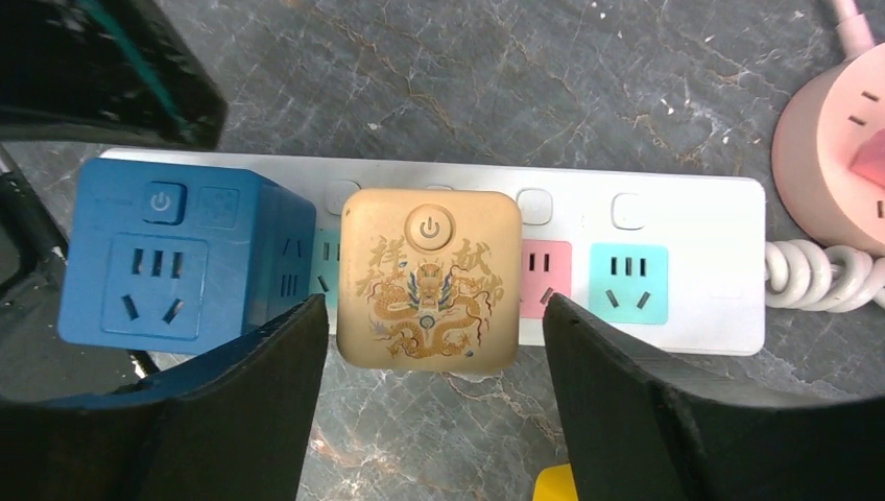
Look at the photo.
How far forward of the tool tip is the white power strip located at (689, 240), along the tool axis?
Still 4.5 cm.
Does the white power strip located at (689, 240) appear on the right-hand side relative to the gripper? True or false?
True.
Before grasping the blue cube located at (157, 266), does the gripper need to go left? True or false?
True.
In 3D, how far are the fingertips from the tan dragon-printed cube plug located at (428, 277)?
1.6 cm from the fingertips.
